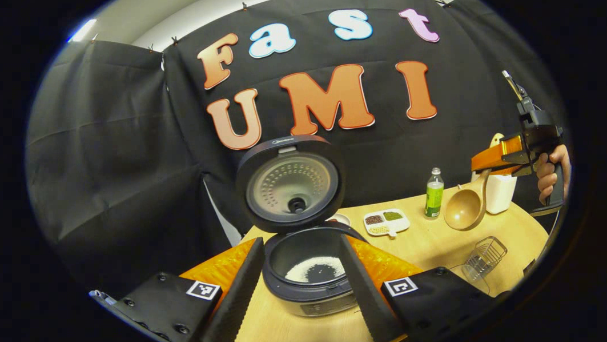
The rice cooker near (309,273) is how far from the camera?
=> About 0.391m from the camera.
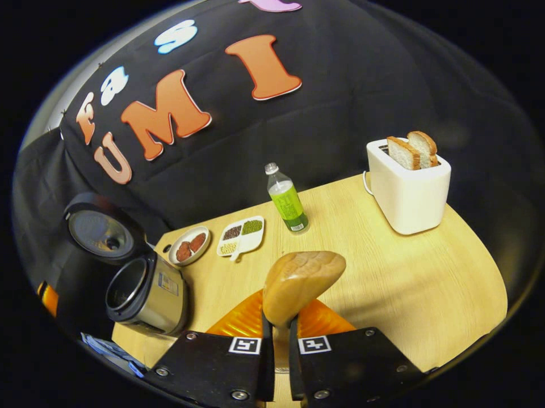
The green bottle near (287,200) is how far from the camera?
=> About 0.415m from the camera.
